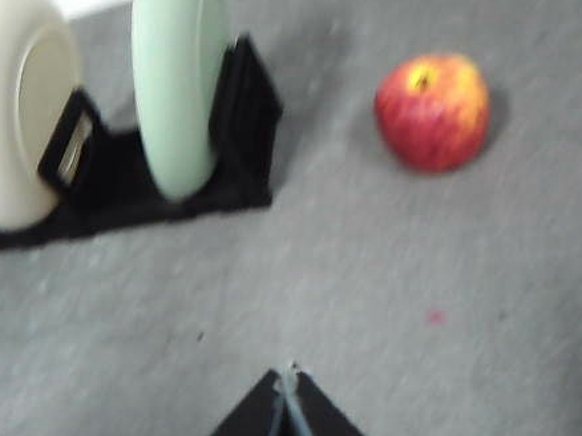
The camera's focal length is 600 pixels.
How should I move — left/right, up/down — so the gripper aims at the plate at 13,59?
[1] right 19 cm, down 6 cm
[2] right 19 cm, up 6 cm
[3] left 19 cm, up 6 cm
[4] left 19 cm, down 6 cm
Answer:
[3]
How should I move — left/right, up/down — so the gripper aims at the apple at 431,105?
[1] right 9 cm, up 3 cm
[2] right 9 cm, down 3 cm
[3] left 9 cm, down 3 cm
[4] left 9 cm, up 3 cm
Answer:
[1]
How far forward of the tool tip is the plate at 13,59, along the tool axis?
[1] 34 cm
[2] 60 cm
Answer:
[1]
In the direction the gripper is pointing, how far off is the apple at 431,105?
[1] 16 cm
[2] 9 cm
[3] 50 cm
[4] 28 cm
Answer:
[4]
